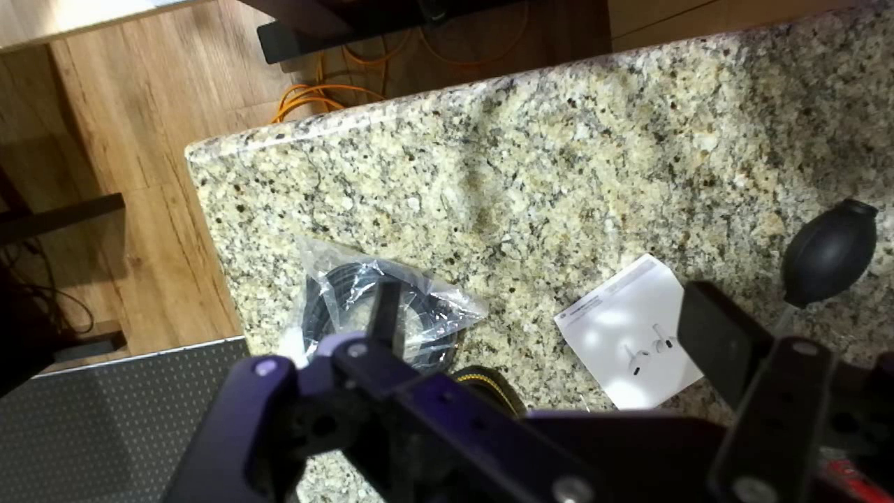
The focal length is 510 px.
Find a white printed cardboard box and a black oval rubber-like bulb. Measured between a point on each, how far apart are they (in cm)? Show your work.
White printed cardboard box: pixel (607, 328), depth ≈ 41.3 cm
Black oval rubber-like bulb: pixel (831, 253), depth ≈ 39.8 cm
Difference across the image ≈ 17.9 cm
Depth difference = 41.3 − 39.8 = 1.5 cm
Straight-line distance = √(difference across the image² + depth difference²) = √(17.9² + 1.5²) = 18.0 cm
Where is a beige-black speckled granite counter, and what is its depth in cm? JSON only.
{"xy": [531, 188], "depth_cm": 42.8}
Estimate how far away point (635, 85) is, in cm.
40.7
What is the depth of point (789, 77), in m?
0.408
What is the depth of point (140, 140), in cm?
126.8
